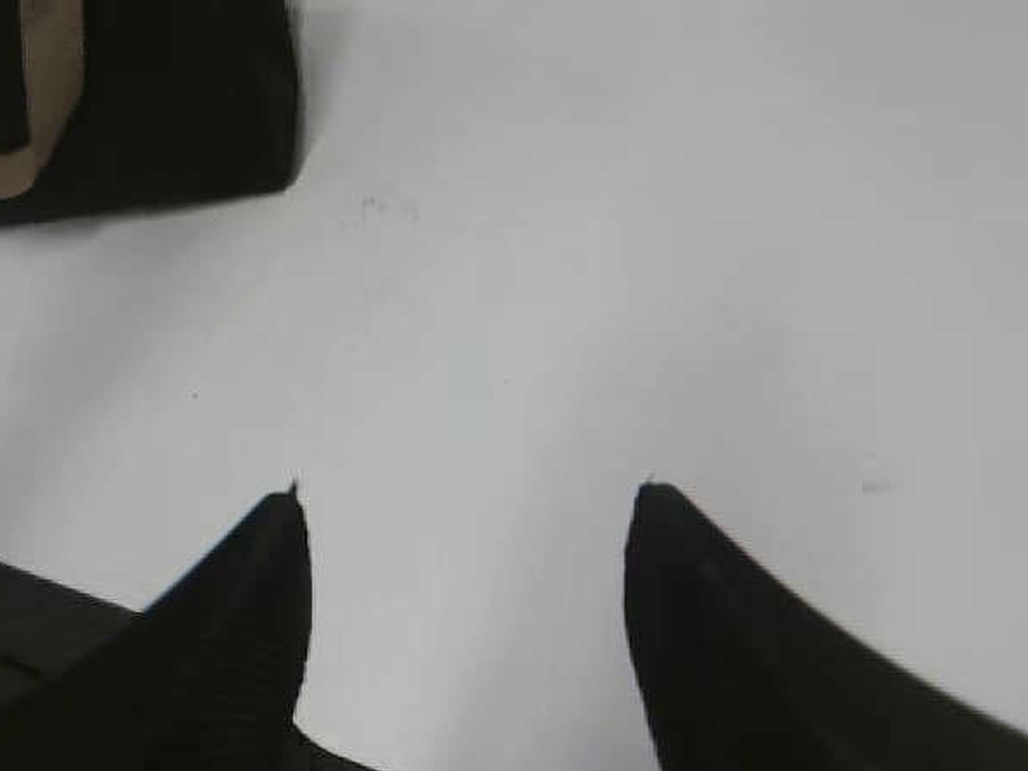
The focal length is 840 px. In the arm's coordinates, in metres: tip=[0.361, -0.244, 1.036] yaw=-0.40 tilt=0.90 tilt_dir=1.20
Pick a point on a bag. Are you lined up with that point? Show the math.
Bag: at (131, 102)
Going straight down, the gripper lands at: (483, 731)
Error right in the picture ~ -0.167 m
Error up in the picture ~ 0.285 m
Picture right, in the arm's axes = (cos(yaw), sin(yaw)) = (cos(-0.40), sin(-0.40)) = (0.921, -0.389)
Picture up, in the arm's axes = (-sin(yaw), cos(yaw)) = (0.389, 0.921)
Move = error right * picture right + error up * picture up = -0.167 * (0.921, -0.389) + 0.285 * (0.389, 0.921) = (-0.043, 0.327) m
New position = tip + move = (0.361, -0.244) + (-0.043, 0.327) = (0.318, 0.083) m
Length of the move = sqrt((-0.043)**2 + 0.327**2) = 0.330 m
Lined up (within 0.02 m)? 0.330 >= 0.02, so no
